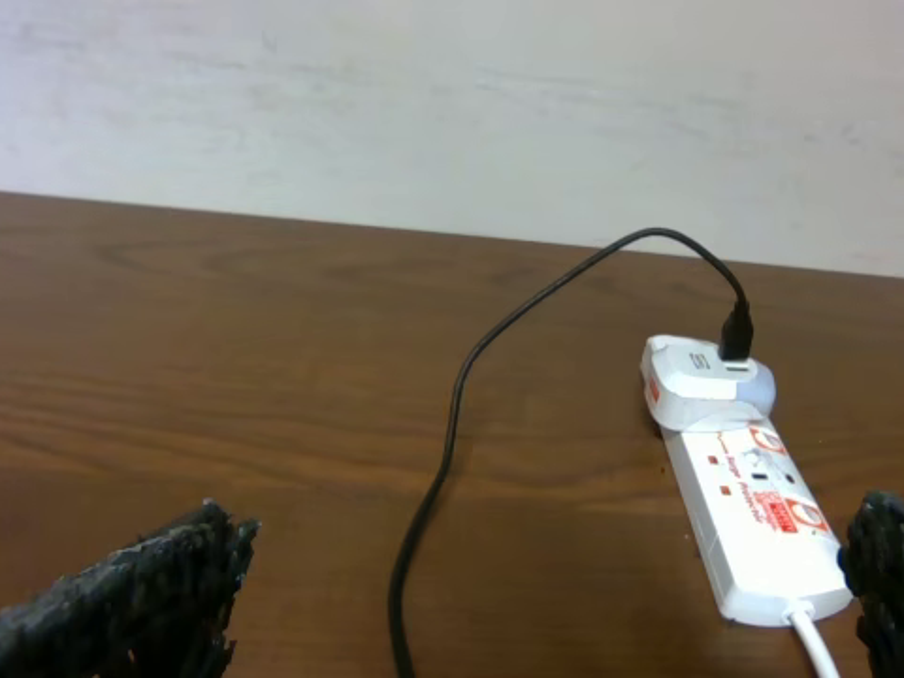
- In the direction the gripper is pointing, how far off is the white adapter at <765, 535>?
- approximately 15 cm
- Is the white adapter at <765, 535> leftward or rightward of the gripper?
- right
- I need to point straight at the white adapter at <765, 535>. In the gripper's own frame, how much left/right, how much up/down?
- 11 cm right, 13 cm down
